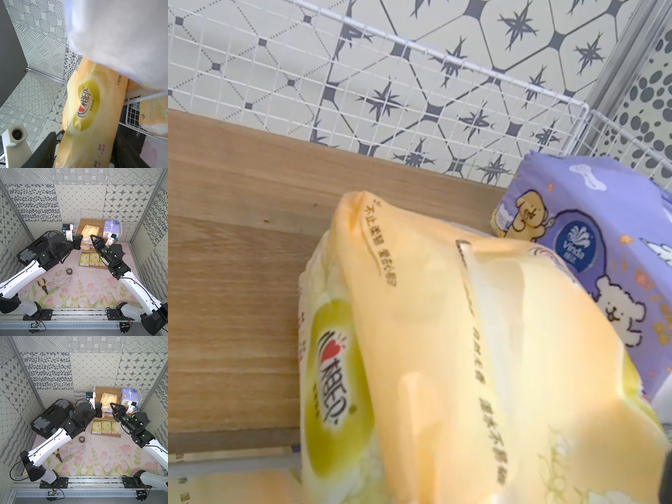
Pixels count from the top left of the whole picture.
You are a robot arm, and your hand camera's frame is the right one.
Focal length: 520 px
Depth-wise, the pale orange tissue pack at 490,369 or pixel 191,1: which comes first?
The pale orange tissue pack at 490,369.

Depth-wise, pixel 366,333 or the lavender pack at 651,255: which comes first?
Pixel 366,333.

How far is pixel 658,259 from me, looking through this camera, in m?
0.208 m.

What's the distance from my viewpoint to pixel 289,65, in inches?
18.9 in.

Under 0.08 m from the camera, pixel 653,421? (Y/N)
N.

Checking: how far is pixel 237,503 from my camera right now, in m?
0.247 m.

